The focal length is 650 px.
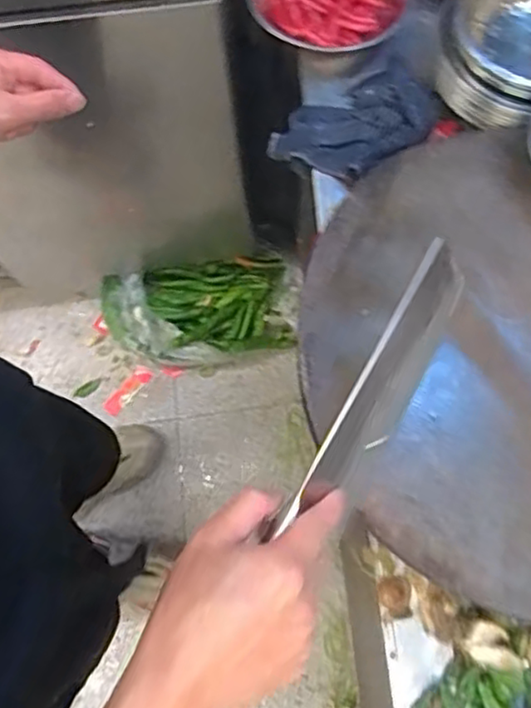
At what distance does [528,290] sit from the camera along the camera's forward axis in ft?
1.816

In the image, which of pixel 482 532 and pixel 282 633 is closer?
pixel 282 633

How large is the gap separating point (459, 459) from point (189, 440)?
38.70 inches

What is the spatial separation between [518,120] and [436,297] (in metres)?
0.278

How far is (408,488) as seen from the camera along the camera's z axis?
0.512 metres

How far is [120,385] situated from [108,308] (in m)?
0.171

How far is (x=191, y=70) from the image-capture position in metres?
1.172

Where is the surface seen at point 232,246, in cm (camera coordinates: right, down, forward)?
(-6.9, -23.0, 133.3)

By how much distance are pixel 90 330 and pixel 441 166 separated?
1085 millimetres

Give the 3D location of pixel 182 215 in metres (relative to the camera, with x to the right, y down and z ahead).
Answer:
(-0.173, -0.293, 1.321)

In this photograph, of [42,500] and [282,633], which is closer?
[282,633]

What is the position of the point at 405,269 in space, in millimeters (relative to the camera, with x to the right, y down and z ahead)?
(124, -77, 565)

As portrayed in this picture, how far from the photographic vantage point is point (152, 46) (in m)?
1.164

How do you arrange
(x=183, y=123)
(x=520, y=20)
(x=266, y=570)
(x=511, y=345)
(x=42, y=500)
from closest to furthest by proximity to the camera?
(x=266, y=570) < (x=42, y=500) < (x=511, y=345) < (x=520, y=20) < (x=183, y=123)

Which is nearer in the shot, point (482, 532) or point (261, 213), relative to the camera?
point (482, 532)

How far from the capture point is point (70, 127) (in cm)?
125.9

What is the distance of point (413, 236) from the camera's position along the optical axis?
0.575 meters

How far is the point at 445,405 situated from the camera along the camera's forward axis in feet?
1.712

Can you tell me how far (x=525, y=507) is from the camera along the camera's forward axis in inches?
20.01

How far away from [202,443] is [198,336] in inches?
8.82

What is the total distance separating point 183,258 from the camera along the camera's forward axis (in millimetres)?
1373

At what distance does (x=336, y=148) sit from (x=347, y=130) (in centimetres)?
2.3

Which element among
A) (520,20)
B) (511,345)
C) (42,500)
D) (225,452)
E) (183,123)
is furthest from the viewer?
(225,452)
